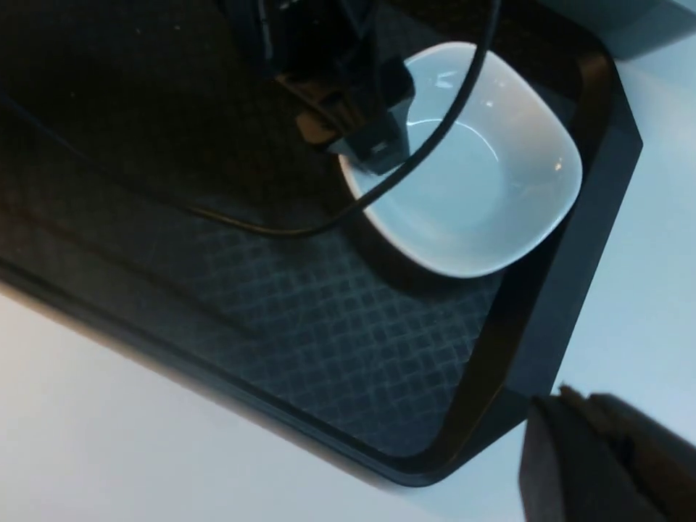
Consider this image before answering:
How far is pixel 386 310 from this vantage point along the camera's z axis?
0.370 meters

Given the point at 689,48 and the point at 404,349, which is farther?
the point at 689,48

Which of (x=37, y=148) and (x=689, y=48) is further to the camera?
(x=689, y=48)

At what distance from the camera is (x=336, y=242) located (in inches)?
14.74

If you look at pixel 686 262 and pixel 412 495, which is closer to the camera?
pixel 412 495

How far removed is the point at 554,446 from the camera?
94 millimetres

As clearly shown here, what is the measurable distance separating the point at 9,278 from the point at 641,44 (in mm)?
390

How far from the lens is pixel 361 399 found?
355mm

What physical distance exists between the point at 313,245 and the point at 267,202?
0.036 metres

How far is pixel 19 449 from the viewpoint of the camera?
0.320 meters

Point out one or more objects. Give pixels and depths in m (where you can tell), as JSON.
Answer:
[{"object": "black cable", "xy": [261, 229]}, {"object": "white counter", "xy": [0, 362], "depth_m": 0.328}]

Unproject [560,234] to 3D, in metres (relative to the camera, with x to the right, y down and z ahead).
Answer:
(0.120, -0.015, 0.377)

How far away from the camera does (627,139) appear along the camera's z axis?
0.394 metres

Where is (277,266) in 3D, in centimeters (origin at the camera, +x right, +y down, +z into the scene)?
(-3.9, 0.3, 36.5)

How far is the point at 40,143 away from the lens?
1.176 ft

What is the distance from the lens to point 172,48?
1.262 feet

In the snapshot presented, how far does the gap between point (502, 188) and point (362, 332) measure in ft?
0.402

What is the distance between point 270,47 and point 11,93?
7.19 inches
